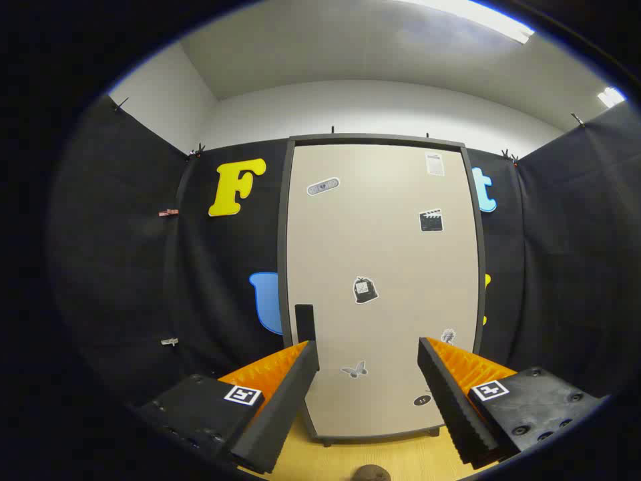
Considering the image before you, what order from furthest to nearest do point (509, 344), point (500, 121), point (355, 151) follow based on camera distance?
1. point (500, 121)
2. point (509, 344)
3. point (355, 151)

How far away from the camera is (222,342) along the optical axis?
30.61 inches

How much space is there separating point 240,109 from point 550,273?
7.008 ft

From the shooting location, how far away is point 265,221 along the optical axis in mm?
885

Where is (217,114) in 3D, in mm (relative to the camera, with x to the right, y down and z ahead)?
(-810, -1023, 1192)

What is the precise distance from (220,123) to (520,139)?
209.8 centimetres

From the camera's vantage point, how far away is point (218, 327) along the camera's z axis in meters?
0.793

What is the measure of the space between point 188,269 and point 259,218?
423 millimetres

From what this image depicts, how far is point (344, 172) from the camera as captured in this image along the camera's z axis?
1.168ft

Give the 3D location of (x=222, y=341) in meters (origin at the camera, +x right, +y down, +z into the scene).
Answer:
(-0.446, 0.476, 0.778)

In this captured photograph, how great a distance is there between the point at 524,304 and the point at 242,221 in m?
1.433

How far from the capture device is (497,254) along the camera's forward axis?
0.782 metres

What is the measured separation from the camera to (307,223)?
13.49 inches

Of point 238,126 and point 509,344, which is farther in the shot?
point 238,126

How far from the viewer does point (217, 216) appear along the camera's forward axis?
35.61 inches

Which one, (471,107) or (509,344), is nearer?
(509,344)

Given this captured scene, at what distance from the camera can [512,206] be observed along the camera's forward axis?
0.808 m
